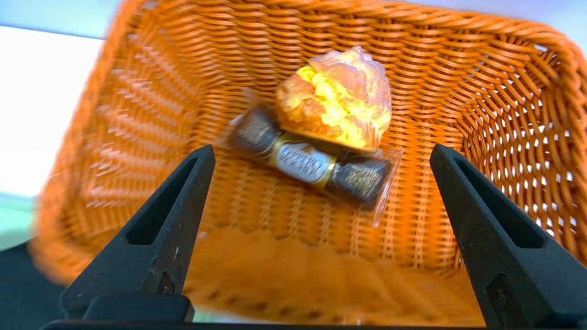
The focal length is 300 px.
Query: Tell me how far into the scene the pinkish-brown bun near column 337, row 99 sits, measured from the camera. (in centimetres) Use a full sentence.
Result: From the lens, the pinkish-brown bun near column 337, row 99 is about 19.3 centimetres away.
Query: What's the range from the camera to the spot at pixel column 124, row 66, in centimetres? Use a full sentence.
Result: The distance from the camera to the spot at pixel column 124, row 66 is 19.3 centimetres.
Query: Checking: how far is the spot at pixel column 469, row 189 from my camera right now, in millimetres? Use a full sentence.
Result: The spot at pixel column 469, row 189 lies at roughly 92 millimetres from the camera.
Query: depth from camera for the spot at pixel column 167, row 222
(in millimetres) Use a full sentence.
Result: From the viewpoint of this photo, the spot at pixel column 167, row 222 is 80 millimetres away.
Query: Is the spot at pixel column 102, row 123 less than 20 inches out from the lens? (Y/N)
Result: Y
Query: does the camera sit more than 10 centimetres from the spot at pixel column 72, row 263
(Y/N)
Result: Y
